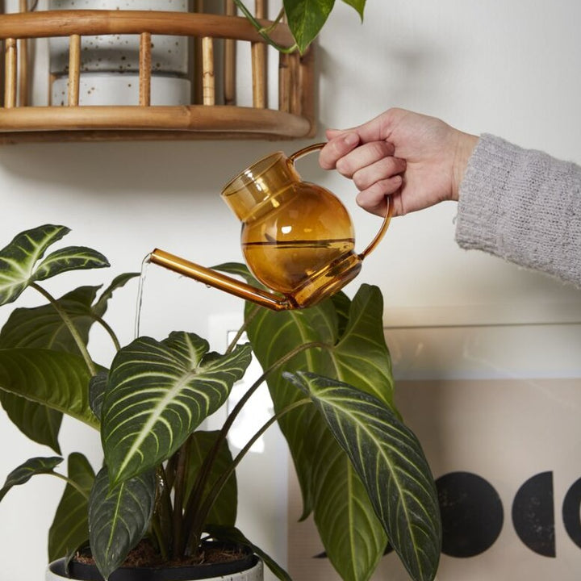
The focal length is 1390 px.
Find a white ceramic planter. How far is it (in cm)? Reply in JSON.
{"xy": [122, 89], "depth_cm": 168.0}
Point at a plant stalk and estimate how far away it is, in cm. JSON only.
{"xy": [219, 440], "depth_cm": 151.2}
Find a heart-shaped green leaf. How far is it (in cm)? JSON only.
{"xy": [307, 425], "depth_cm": 158.7}
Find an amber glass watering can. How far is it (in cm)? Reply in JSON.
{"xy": [286, 237], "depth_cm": 136.3}
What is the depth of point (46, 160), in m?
1.890
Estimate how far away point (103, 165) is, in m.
1.886
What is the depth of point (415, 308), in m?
1.831
